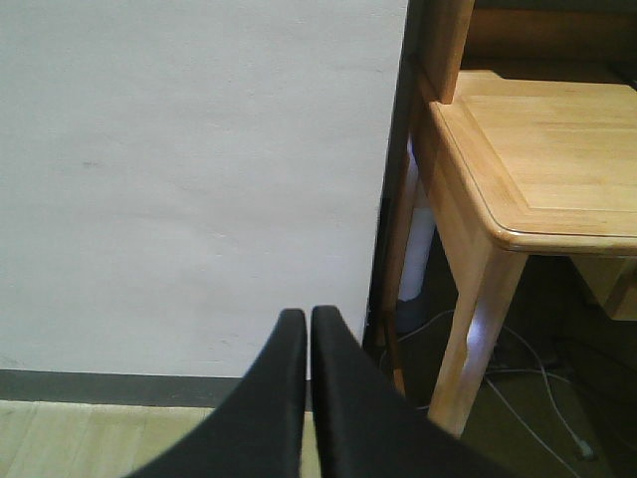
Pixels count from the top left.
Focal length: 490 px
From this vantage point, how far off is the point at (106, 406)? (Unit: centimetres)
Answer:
~108.6 cm
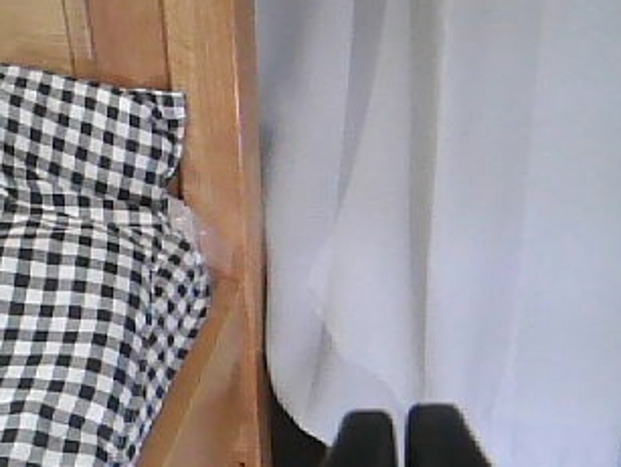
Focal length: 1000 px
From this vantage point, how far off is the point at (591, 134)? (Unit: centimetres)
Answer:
~93.9 cm
